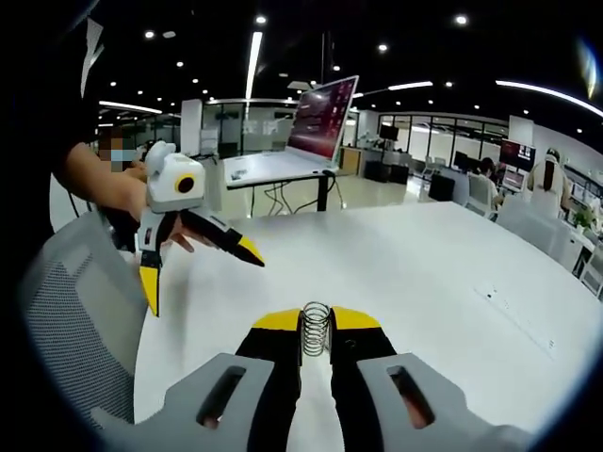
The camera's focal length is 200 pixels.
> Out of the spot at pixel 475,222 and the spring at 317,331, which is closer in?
The spring at 317,331.
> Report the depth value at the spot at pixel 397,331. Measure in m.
0.227 m.
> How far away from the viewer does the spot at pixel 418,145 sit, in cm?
502.8 cm.
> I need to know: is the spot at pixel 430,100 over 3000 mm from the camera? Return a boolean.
True
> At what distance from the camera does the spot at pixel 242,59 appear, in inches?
119.5 in.
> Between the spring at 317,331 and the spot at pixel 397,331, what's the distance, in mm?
180 mm.
